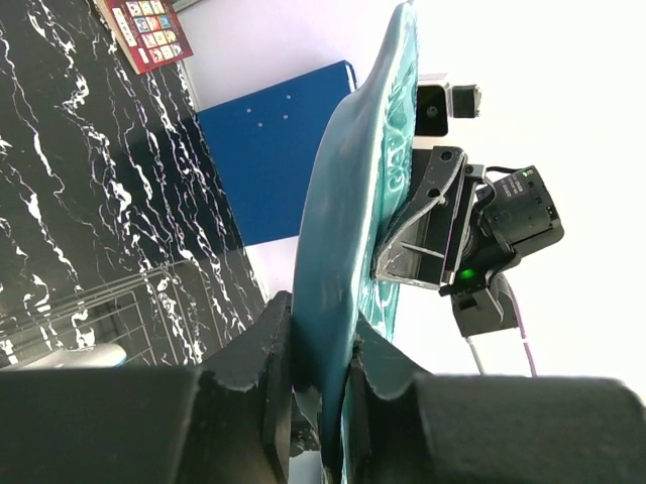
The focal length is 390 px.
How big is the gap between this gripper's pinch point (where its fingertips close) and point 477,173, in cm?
18.3

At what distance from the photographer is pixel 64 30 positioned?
0.51 metres

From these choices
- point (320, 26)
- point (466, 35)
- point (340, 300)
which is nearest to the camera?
point (340, 300)

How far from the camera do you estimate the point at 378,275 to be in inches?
8.67

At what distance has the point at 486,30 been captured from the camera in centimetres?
66.9

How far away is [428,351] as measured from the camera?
34.34 inches

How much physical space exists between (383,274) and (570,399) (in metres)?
0.20

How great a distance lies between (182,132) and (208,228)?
6.90 inches

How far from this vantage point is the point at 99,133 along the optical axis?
0.52 meters

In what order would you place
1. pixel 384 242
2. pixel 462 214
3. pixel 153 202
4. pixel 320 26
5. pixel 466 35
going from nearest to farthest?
pixel 384 242 → pixel 462 214 → pixel 153 202 → pixel 466 35 → pixel 320 26

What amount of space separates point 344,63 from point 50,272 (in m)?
0.54

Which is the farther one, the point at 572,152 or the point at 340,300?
the point at 572,152

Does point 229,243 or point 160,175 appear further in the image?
point 229,243

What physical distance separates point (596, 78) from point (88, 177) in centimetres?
79.1

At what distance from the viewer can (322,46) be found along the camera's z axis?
29.25 inches

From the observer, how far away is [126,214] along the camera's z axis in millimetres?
537

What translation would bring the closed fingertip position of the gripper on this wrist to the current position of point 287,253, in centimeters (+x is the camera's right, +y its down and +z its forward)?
(-8.0, -0.2, 72.2)

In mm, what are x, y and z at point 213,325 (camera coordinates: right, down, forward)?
(-187, 134, 661)

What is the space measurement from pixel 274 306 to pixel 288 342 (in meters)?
0.02

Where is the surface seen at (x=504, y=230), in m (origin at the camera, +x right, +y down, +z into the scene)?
(0.153, -0.013, 0.334)

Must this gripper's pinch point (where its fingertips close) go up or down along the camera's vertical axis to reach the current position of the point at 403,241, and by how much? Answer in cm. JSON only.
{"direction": "up", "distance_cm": 2.2}

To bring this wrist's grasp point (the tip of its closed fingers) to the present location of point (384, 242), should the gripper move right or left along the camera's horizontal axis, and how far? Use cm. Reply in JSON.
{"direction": "right", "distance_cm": 3.6}

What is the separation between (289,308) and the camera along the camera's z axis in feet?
0.38

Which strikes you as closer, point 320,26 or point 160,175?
point 160,175

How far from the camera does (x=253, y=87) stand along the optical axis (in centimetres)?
79.8

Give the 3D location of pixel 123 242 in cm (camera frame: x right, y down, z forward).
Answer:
(-26.7, -0.4, 52.1)

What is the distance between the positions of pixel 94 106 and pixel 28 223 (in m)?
0.20
